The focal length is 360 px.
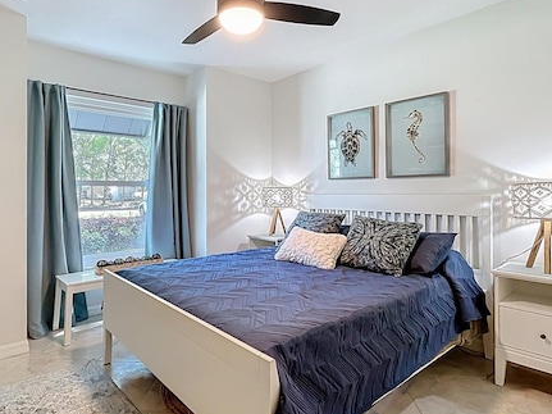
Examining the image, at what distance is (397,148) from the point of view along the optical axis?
10.8ft

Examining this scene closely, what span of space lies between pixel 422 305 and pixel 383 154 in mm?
1680

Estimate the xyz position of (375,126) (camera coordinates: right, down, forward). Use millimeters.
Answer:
(925, -767, 3451)

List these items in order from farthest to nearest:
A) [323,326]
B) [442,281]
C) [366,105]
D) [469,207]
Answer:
[366,105] → [469,207] → [442,281] → [323,326]

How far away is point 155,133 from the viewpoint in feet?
12.5

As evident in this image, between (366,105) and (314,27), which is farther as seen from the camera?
(366,105)

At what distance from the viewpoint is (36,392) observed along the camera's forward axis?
6.85 ft

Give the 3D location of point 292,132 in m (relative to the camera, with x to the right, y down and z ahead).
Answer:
(0.18, -0.89, 4.26)

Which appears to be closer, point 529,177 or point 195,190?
point 529,177

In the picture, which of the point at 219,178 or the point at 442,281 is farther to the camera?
the point at 219,178

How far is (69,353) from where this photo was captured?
2.64 m

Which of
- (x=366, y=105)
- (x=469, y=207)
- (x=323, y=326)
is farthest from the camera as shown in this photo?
(x=366, y=105)

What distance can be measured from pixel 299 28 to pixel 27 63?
2.30 meters

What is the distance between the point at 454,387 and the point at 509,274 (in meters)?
0.78

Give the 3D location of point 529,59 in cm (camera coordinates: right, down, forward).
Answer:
(174, -103, 262)

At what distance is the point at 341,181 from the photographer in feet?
12.4

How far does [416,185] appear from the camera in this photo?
3210 mm

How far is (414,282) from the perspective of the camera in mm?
2265

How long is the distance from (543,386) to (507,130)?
5.60 feet

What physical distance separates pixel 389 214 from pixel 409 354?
63.5 inches

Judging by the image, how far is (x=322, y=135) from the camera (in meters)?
3.94

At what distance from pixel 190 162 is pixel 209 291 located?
2.45 m

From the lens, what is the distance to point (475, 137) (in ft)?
9.46
